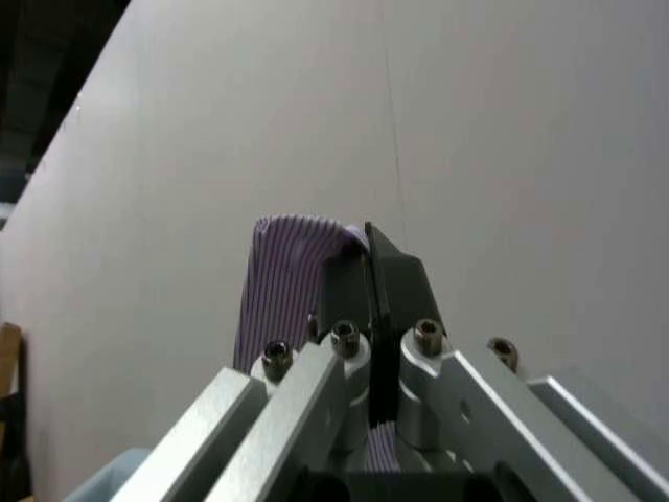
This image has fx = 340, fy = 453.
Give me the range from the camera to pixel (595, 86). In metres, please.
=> 0.397 metres
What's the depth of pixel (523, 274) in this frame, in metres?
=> 0.429 metres
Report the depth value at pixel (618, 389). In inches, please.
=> 13.8 inches
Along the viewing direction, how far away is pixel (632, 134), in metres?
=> 0.369 metres
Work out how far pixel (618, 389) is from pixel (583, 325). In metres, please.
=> 0.056 metres
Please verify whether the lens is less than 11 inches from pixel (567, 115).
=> no
